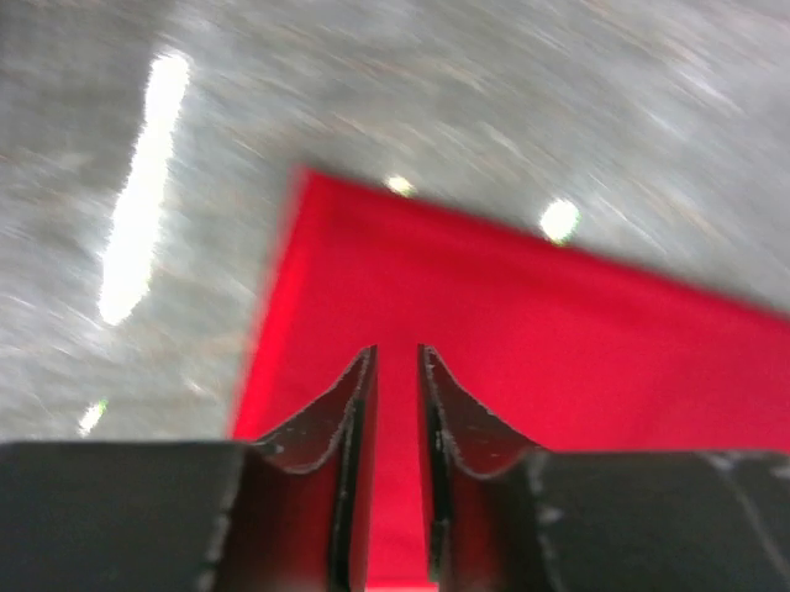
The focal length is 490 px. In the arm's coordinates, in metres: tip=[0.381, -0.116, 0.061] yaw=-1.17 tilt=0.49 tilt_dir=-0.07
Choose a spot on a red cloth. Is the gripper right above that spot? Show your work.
Red cloth: pixel (596, 354)
Spot straight below the gripper: (367, 289)
Offset right in the image ≈ 0.115 m
Offset up in the image ≈ -0.049 m
Image right, in the arm's axes = (cos(yaw), sin(yaw)) = (cos(-1.17), sin(-1.17)) = (0.390, -0.921)
Image up, in the arm's axes = (-sin(yaw), cos(yaw)) = (0.921, 0.390)
Move = offset right · image right + offset up · image up = 0.115 · (0.390, -0.921) + (-0.049) · (0.921, 0.390) = (0.000, -0.125) m
New position = tip + move = (0.381, -0.116) + (0.000, -0.125) = (0.381, -0.241) m
Distance to move = √(0.000² + (-0.125)²) = 0.125 m
Lined up (within 0.02 m)? 0.125 ≥ 0.02, so no
